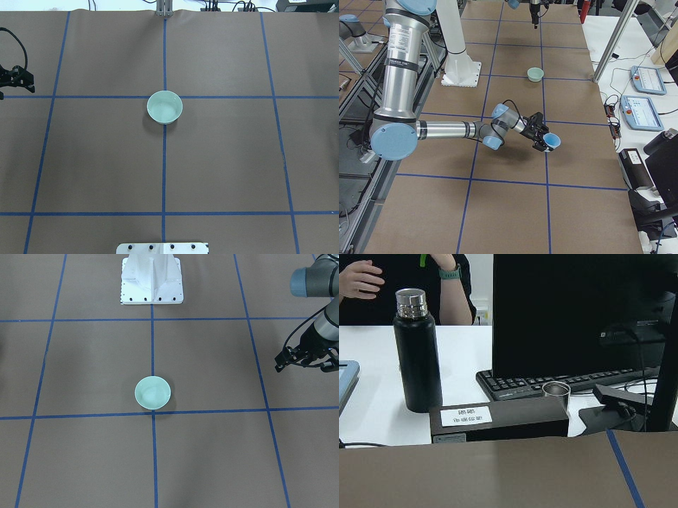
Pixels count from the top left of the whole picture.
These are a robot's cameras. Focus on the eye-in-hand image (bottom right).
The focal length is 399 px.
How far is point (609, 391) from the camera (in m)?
0.767
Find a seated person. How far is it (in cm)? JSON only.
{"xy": [381, 268], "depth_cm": 117.8}
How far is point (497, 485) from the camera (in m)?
0.479
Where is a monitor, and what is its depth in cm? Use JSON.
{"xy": [624, 286], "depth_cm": 60.0}
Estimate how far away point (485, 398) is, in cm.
82.6
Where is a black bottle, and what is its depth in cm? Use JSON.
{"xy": [417, 351], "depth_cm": 70.4}
